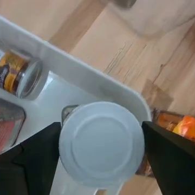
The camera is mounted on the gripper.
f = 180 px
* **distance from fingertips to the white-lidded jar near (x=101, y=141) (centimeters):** 1.9
